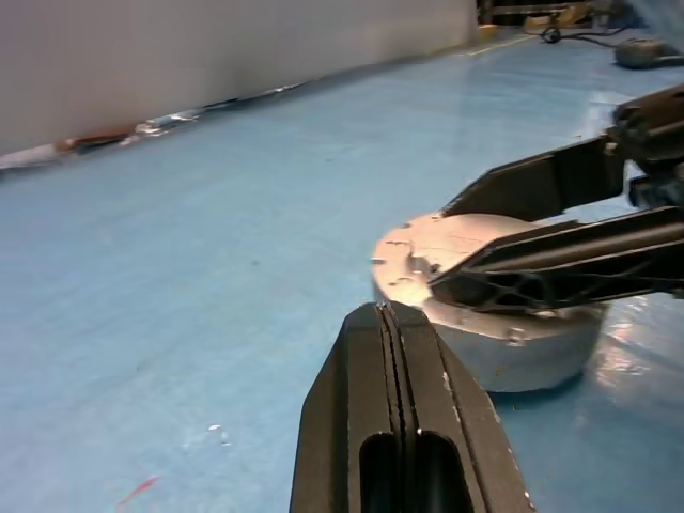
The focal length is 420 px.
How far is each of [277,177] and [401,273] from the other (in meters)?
0.222

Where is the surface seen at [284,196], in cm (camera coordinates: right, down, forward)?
(-4.4, -4.8, 32.6)

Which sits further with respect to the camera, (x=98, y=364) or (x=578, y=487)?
(x=98, y=364)

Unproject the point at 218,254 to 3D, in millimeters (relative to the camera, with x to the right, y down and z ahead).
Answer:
(-77, -2, 263)

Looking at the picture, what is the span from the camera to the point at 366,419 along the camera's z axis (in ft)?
0.206

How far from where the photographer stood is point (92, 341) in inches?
7.92

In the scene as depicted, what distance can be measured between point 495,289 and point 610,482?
0.228 ft

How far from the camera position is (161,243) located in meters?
0.281

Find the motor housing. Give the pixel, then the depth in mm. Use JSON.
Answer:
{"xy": [523, 347], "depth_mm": 135}

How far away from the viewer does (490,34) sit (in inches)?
36.00

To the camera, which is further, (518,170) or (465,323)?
(518,170)

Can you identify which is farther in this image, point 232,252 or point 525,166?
point 232,252

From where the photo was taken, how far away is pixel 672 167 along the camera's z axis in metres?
0.122

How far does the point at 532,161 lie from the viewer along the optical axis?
16.7 cm

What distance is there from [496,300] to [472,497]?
0.088 m

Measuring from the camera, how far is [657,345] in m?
0.175

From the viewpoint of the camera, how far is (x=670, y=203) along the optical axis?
0.120m

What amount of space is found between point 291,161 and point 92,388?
0.854ft
